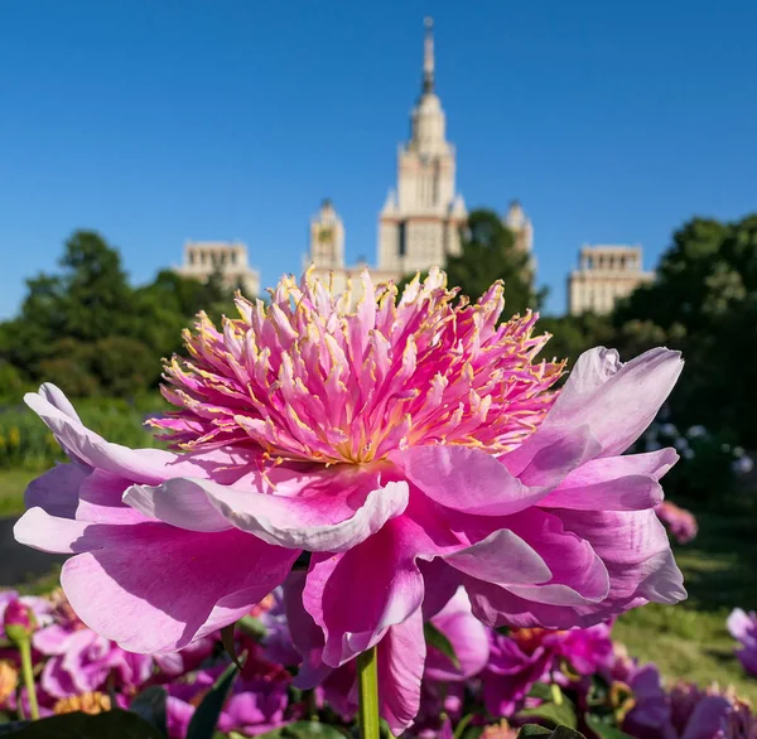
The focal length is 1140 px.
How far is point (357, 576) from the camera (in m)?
0.265
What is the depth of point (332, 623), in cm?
26.1
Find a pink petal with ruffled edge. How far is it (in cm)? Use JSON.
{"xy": [158, 576], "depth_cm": 26.6}
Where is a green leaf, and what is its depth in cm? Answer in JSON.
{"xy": [90, 727], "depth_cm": 30.2}
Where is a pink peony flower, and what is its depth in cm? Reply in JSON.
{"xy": [365, 477], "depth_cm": 28.8}
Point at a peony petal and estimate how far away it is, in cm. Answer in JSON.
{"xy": [288, 511], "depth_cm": 26.6}
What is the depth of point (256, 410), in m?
0.305
